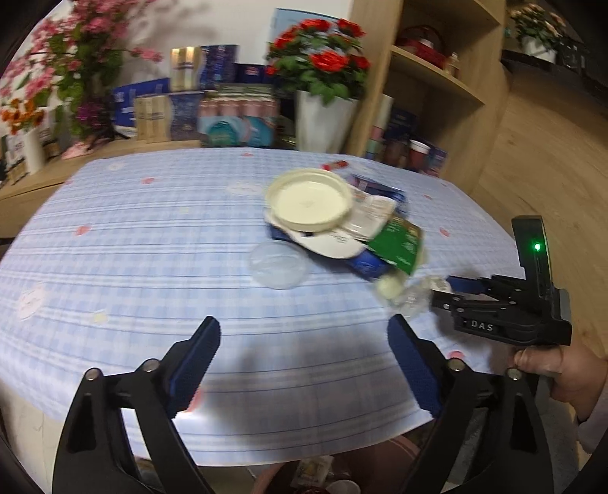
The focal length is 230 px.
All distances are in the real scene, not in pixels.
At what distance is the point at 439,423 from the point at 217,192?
380 millimetres

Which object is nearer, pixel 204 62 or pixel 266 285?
pixel 266 285

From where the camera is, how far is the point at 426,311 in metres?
0.238

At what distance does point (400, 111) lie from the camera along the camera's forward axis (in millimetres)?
771

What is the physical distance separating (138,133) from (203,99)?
11.24 inches

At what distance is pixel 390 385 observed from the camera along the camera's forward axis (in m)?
0.168

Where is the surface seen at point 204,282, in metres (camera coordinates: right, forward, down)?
(-0.098, 0.218, 0.029)

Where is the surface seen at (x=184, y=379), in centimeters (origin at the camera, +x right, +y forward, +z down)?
(-4.2, 6.7, 4.5)

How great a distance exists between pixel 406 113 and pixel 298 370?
101.1cm

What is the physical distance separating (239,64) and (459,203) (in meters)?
0.828

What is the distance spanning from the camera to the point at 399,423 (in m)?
0.149

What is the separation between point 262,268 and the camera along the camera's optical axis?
24.5 cm

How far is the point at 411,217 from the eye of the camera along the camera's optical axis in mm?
405

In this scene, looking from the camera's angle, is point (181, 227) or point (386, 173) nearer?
point (181, 227)

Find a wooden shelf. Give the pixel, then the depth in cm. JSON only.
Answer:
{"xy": [437, 76], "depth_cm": 47.4}

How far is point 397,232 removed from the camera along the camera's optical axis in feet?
0.802

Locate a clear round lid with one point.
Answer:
(279, 264)

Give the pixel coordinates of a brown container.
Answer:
(380, 456)

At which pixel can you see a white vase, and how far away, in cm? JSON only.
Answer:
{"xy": [323, 117], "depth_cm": 54.0}

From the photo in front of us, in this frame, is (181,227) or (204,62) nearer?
(181,227)

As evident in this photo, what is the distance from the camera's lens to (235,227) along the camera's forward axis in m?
0.290
